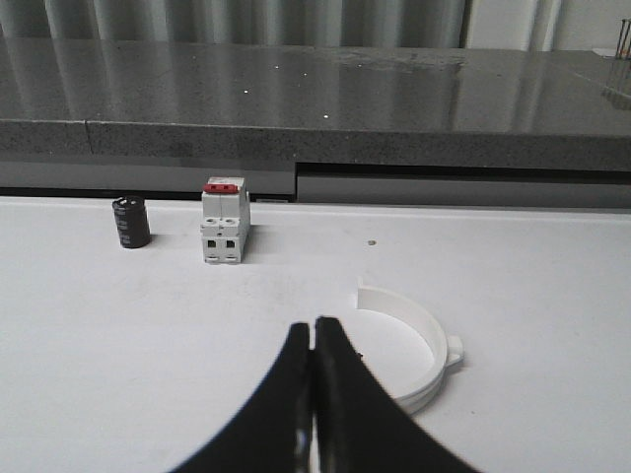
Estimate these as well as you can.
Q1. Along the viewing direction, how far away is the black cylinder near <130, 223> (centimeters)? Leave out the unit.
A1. 47.6

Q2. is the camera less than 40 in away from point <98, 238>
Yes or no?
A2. Yes.

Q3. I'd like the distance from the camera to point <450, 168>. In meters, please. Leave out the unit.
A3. 0.577

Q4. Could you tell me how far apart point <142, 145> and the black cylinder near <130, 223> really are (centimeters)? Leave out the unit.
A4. 11.2

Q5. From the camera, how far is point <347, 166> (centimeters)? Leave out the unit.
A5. 58.1

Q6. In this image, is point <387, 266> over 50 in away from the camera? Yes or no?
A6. No.

